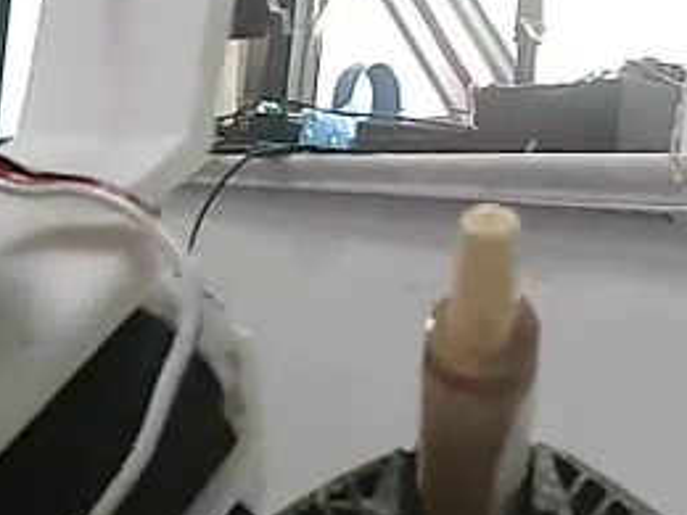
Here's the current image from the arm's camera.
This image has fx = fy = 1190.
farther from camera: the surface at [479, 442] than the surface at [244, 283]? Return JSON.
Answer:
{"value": false}
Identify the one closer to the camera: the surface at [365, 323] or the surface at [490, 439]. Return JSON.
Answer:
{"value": "surface at [490, 439]"}
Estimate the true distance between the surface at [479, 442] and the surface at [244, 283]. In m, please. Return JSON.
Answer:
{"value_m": 1.042}
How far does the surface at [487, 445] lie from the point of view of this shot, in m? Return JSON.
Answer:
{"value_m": 0.116}
